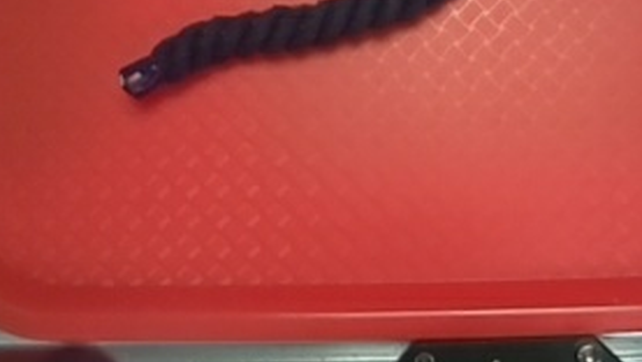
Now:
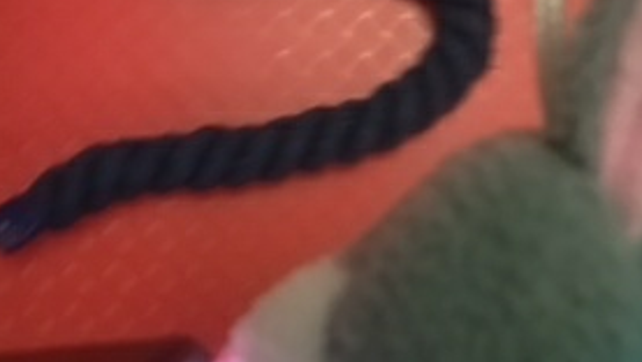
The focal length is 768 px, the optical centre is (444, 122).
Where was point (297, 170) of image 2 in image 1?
[343, 39]
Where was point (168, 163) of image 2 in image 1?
[248, 35]
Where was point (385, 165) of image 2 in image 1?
[410, 36]
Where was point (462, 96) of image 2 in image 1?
out of view
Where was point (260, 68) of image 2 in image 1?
out of view
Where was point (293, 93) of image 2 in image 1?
out of view
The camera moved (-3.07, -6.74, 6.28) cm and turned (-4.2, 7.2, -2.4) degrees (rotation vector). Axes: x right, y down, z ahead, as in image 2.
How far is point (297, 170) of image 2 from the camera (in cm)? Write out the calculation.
Same point in image 1: (343, 39)
Lens distortion: small
With the camera's turn undone = (343, 39) rotated by (4.2, -7.2, 2.4) degrees = (246, -28)
Disparity in y = -28 - 170 = -198 px
Pixels from centre = -28 - 122 = -150 px
Depth = (focal length · move down - pixels from centre · move ahead) / disparity = (768 · (-6.74) - (-150) · 6.28) / (-198) = (-5176.32 - (-942)) / (-198) = -4234.32 / (-198) = 21.4 cm
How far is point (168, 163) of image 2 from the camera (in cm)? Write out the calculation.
Same point in image 1: (248, 35)
Lens distortion: small
With the camera's turn undone = (248, 35) rotated by (4.2, -7.2, 2.4) degrees = (143, -38)
Disparity in y = -38 - 163 = -201 px
Pixels from centre = -38 - 122 = -160 px
Depth = (focal length · move down - pixels from centre · move ahead) / disparity = (768 · (-6.74) - (-160) · 6.28) / (-201) = (-5176.32 - (-1004.8)) / (-201) = -4171.52 / (-201) = 20.8 cm
